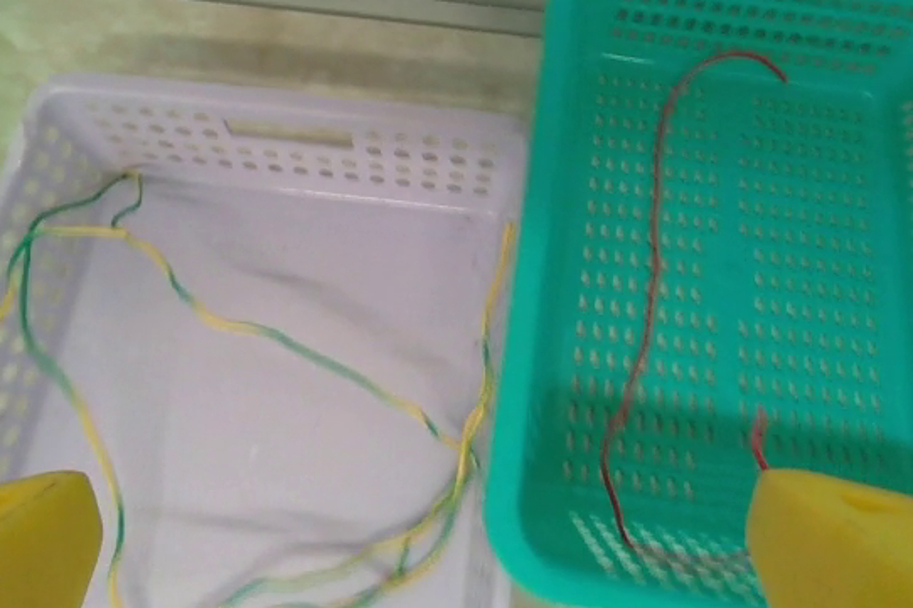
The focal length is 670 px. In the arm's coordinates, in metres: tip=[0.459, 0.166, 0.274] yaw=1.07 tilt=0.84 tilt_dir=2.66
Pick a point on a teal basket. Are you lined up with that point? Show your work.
Teal basket: at (809, 310)
Going straight down, the gripper lands at: (429, 518)
Offset right in the picture ≈ 0.216 m
Offset up in the picture ≈ 0.108 m
Picture right, in the arm's axes = (cos(yaw), sin(yaw)) = (cos(1.07), sin(1.07)) = (0.480, 0.877)
Picture up, in the arm's axes = (-sin(yaw), cos(yaw)) = (-0.877, 0.480)
Move = offset right × picture right + offset up × picture up = 0.216 × (0.480, 0.877) + 0.108 × (-0.877, 0.480) = (0.009, 0.241) m
New position = tip + move = (0.459, 0.166) + (0.009, 0.241) = (0.468, 0.407) m
Length of the move = √(0.009² + 0.241²) = 0.241 m
Lined up (within 0.02 m)? 0.241 ≥ 0.02, so no
